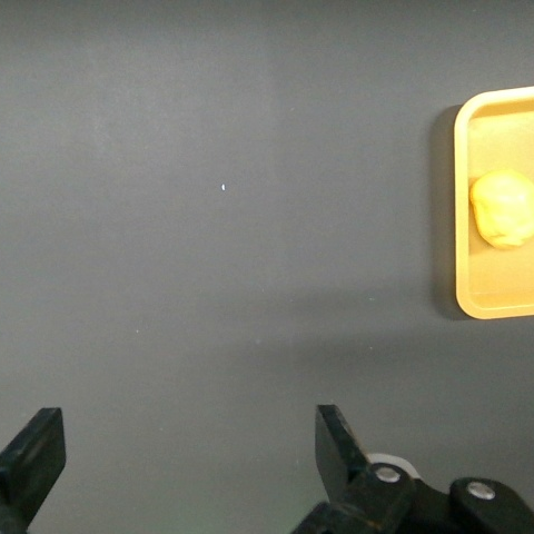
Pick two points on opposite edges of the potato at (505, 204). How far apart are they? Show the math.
Actual size ≈ 9.0 cm
Edges: (498, 170), (515, 246)
Size in the image = √((515 - 498)² + (246 - 170)²) = 78 px
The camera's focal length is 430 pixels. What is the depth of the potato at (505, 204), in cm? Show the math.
Depth = focal length × actual size / size in the image = 430 × 9.0 / 78 = 49.6 cm
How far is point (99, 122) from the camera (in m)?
0.52
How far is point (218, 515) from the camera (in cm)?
61.1
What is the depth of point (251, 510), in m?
0.61
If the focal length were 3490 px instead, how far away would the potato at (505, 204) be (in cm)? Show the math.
Depth = focal length × actual size / size in the image = 3490 × 9.0 / 78 = 402.7 cm
